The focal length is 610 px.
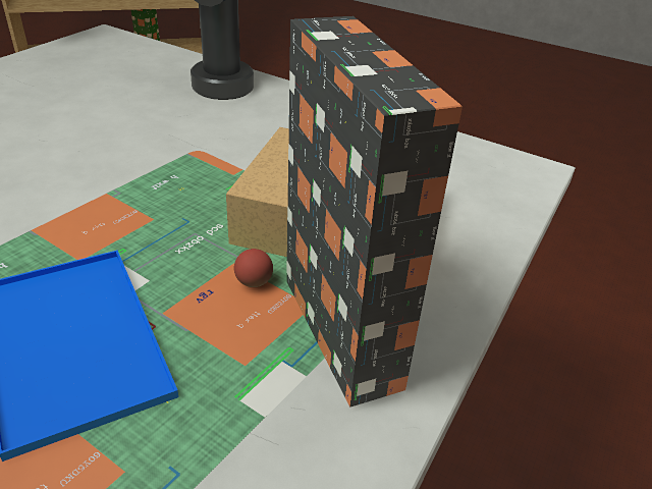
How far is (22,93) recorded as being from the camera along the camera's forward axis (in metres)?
1.040

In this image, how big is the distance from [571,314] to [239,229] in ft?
4.558

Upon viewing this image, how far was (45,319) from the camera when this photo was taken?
24.97 inches

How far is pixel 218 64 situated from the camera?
3.433 feet

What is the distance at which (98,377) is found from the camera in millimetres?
579

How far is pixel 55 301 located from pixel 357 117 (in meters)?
0.407

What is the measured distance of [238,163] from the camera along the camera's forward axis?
902 mm

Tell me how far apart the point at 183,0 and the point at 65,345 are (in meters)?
2.111

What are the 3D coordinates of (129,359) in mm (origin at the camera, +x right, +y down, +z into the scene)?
(-187, 109, 598)

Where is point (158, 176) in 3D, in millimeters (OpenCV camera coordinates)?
(-231, -94, 861)

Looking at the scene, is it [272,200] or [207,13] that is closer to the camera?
[272,200]

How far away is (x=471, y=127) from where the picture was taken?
276.5 centimetres

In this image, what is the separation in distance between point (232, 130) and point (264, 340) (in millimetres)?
455

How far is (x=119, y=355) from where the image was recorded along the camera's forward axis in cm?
60.1

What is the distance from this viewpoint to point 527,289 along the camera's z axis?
1.893 m

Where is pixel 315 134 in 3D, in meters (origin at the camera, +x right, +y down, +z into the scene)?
(-0.009, -0.092, 0.516)

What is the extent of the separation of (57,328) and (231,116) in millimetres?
503

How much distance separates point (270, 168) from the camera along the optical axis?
753 mm

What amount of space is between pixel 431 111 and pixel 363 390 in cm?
27.4
